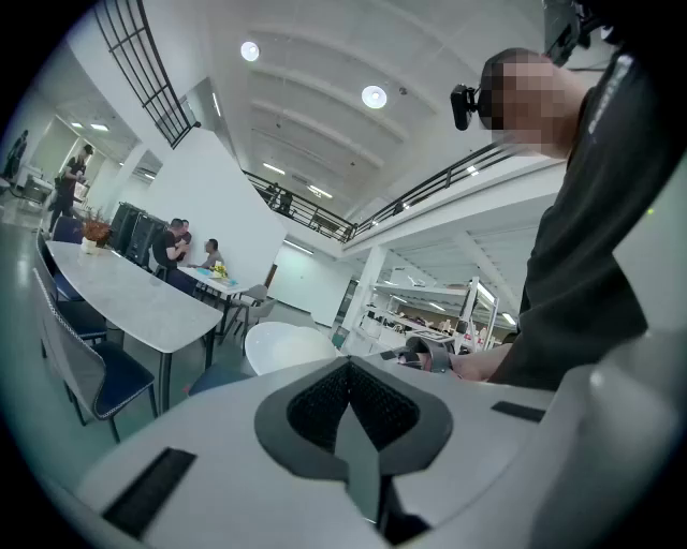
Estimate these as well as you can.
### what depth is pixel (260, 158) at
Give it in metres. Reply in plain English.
I'd estimate 6.32 m.

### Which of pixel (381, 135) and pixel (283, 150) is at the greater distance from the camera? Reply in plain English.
That would be pixel (283, 150).

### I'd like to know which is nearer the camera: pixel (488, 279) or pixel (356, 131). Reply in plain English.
Pixel (488, 279) is closer.

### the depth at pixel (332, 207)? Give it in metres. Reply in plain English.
Estimated at 8.06 m.

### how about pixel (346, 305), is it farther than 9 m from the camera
no

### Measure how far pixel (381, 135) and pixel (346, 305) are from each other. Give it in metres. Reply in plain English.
5.88 m or so.

